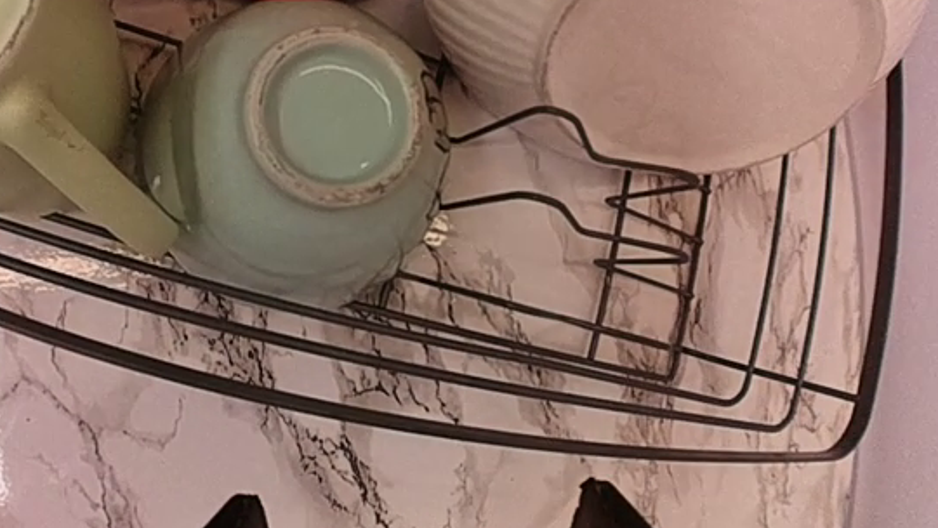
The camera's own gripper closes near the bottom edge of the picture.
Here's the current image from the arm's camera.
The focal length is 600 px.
<question>camera to the rack at (579,393) distance pls</question>
<answer>Depth: 11.0 inches.</answer>
<question>Across and up/down, how far is the pale blue-green cup from where the TCP is pointing?</question>
<answer>It needs 1.3 inches to the left and 1.3 inches up.</answer>
<question>Measured only along the gripper's pointing direction, how far away from the fingertips is the pale blue-green cup?</question>
<answer>Roughly 3.8 inches ahead of the tips.</answer>
<question>Quick one: lateral offset from the jaws to the rack at (579,393)?</question>
<answer>Maybe 3.2 inches to the right.</answer>
